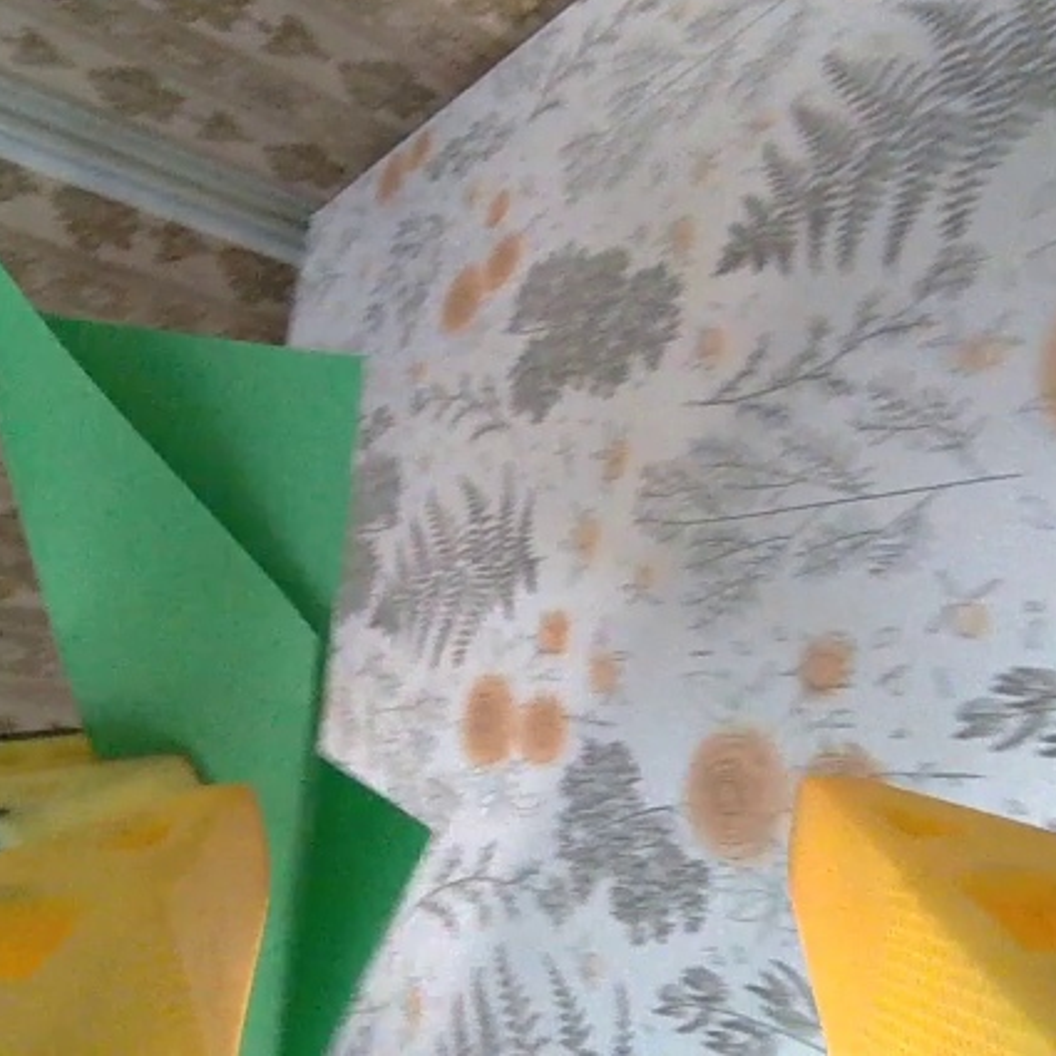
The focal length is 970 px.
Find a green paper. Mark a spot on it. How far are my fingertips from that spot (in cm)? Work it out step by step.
Where the fingertips would meet: at (529, 828), depth ≈ 9.3 cm
Green paper: at (175, 460), depth ≈ 19.3 cm
Ahead = object depth - fingertip depth = 19.3 - 9.3 = 10.0 cm
Right of the fingertips ≈ -6.9 cm
Down from the fingertips ≈ -3.5 cm
Straight-line distance = sqrt(ahead^2 + right^2 + down^2) = sqrt(10.0^2 + (-6.9)^2 + (-3.5)^2) = 12.6 cm
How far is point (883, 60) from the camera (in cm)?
33.5
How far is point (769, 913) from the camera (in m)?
0.293
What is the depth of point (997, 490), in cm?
26.5
